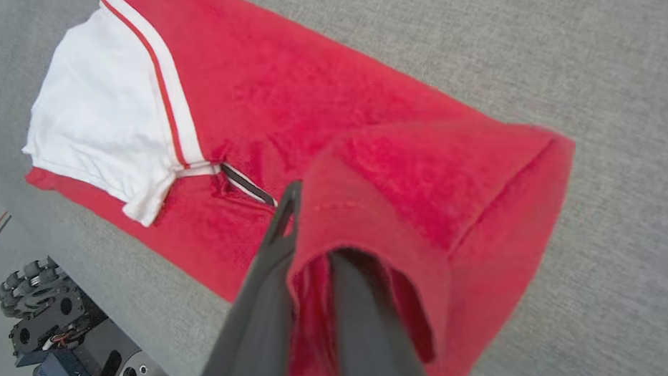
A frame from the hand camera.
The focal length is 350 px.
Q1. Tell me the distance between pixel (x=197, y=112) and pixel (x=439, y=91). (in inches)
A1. roughly 5.2 in

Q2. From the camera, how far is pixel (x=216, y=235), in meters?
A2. About 0.197 m from the camera.

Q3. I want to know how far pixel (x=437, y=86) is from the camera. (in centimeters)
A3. I'd estimate 17.3 cm.

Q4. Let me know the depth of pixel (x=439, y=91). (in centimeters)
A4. I'd say 17.2 cm.

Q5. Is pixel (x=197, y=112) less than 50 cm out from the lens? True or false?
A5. True

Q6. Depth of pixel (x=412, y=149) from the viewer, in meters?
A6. Estimated at 0.161 m.

